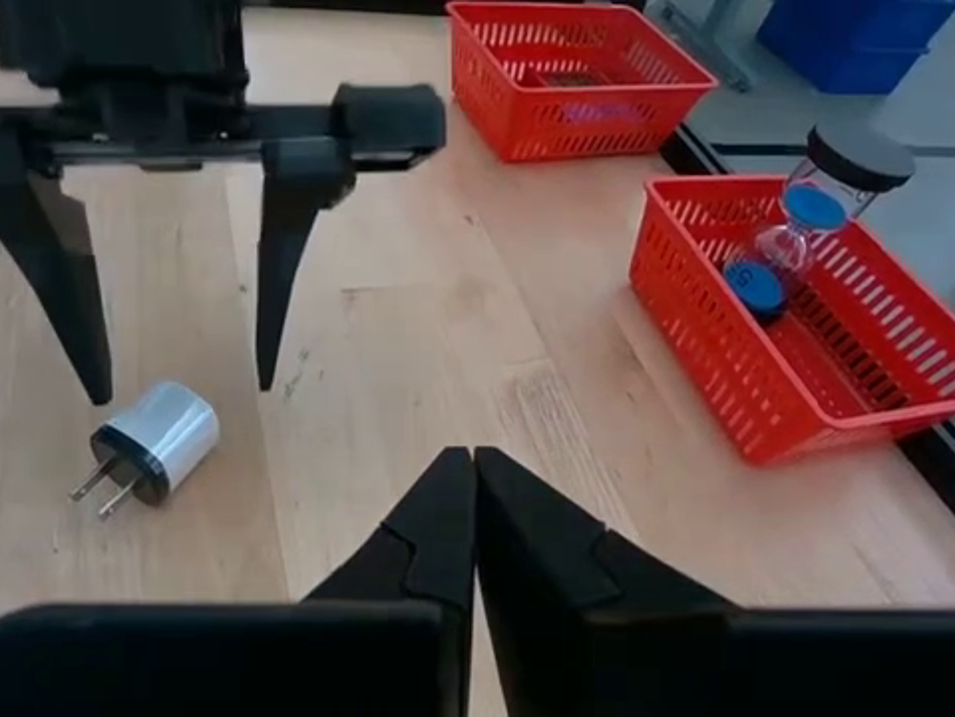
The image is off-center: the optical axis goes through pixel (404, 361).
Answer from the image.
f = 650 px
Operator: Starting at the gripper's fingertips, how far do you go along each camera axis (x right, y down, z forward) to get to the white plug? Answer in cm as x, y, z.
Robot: (-9.8, 0.8, 11.0)
